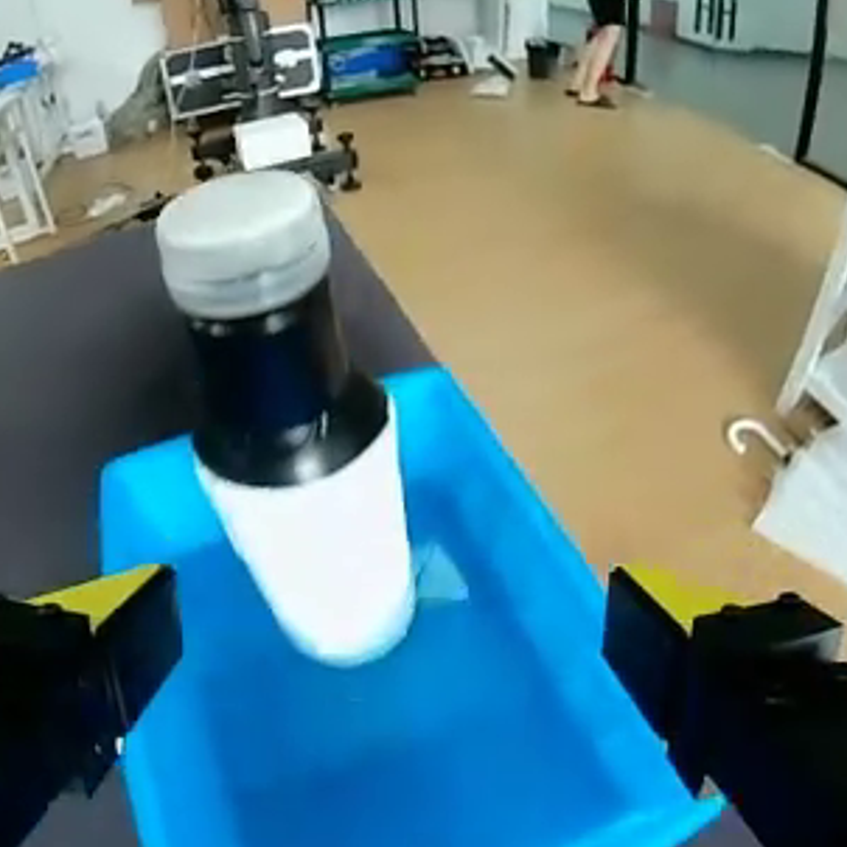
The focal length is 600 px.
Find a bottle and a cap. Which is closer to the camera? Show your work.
Bottle: pixel (298, 461), depth ~ 15.6 cm
Cap: pixel (242, 242), depth ~ 12.3 cm
Compare the depths: 12.3 < 15.6
Answer: cap
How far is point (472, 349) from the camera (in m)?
1.633
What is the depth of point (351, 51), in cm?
344.1
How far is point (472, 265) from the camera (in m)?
1.956
